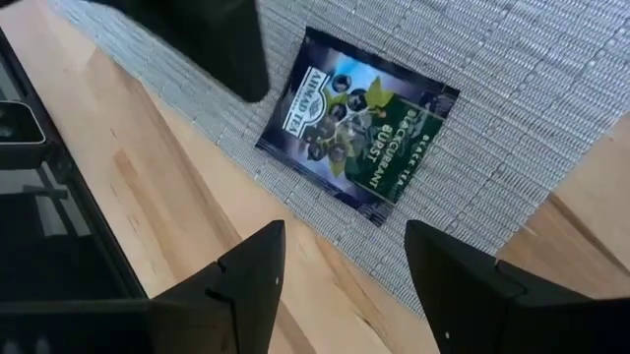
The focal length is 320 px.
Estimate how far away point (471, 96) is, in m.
0.124
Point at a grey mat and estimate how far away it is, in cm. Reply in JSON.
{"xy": [551, 88], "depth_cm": 11.3}
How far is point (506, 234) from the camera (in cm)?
12.1
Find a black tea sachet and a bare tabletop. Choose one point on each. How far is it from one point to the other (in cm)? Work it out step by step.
Black tea sachet: pixel (358, 127), depth ~ 14.4 cm
Bare tabletop: pixel (168, 197), depth ~ 20.1 cm
Difference in the image plane ~ 11.8 cm
Depth difference = 20.1 - 14.4 = 5.7 cm
Straight-line distance = sqrt(difference in the image plane**2 + depth difference**2) = sqrt(11.8**2 + 5.7**2) = 13.1 cm
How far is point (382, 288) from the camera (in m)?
0.143
